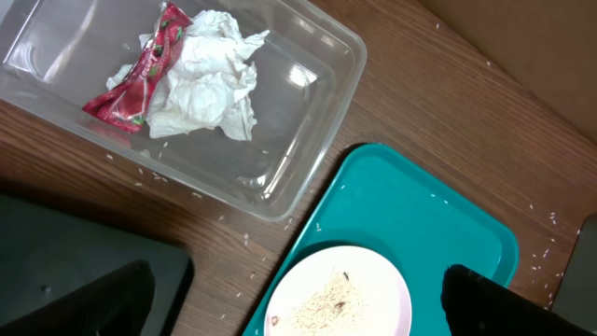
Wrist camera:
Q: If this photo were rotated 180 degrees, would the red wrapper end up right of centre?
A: Yes
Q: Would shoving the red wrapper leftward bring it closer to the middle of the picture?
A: No
